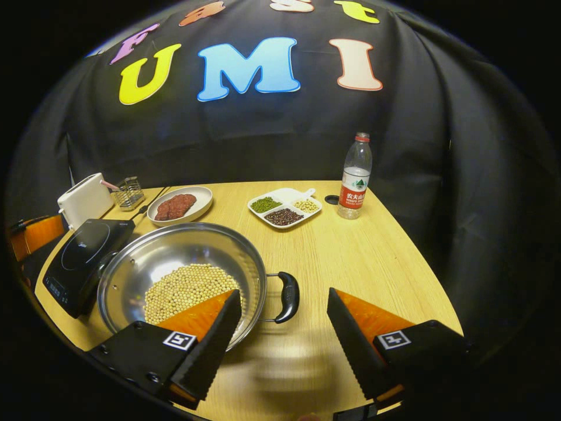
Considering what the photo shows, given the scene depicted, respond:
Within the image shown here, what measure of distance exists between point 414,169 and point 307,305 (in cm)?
66.1

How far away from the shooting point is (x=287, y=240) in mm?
384

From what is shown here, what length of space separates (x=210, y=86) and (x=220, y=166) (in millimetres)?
347

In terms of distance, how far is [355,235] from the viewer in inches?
15.06

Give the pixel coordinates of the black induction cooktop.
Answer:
(85, 257)

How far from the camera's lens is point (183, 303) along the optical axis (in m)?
0.223

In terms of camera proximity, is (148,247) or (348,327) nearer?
(348,327)

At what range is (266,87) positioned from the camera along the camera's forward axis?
0.496 meters

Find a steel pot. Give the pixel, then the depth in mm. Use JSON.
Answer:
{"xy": [166, 251], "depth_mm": 296}

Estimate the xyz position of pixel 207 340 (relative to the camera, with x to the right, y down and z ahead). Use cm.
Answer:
(-3.7, 7.3, 6.8)

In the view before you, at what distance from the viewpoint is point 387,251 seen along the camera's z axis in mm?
328

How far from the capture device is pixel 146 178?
2.213 ft

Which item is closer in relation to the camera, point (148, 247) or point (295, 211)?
point (148, 247)

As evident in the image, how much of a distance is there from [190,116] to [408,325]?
2.538ft

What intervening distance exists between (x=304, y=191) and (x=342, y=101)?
15.10 inches

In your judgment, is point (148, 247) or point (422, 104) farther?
point (422, 104)

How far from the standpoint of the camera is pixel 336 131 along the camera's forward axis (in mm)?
576

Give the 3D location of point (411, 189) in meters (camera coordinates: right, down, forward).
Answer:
(0.512, -0.099, 0.603)

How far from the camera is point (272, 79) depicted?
18.87 inches
